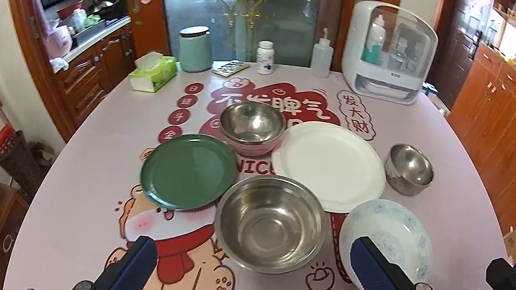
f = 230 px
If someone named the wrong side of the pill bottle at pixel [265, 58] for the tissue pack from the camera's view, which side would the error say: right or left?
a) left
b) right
b) right
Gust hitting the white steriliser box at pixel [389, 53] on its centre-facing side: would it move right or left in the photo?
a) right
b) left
a) right
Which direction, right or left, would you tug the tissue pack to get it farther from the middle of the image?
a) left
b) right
a) left
